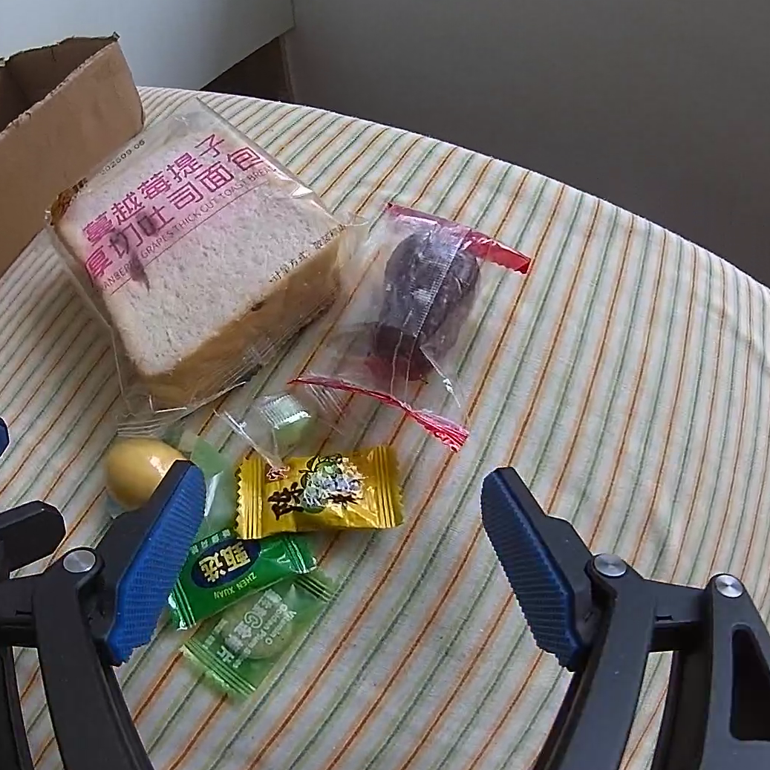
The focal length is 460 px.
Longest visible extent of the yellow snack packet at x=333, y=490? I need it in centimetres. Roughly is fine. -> 5 cm
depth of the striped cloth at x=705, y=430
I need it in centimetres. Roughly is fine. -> 13 cm
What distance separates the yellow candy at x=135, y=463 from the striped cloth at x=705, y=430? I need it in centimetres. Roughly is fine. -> 20 cm
